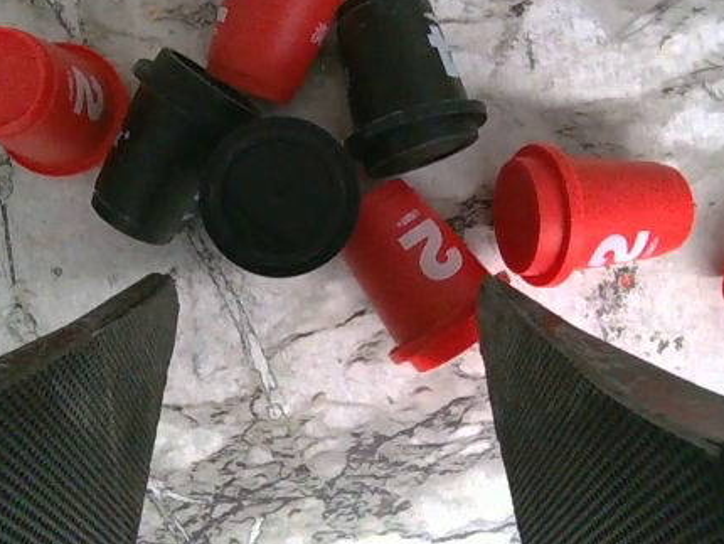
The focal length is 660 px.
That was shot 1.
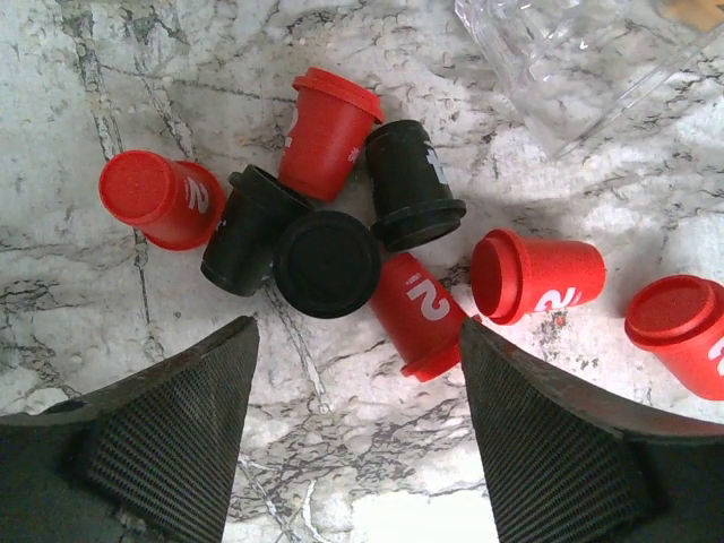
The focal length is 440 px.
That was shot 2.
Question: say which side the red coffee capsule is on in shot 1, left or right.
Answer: left

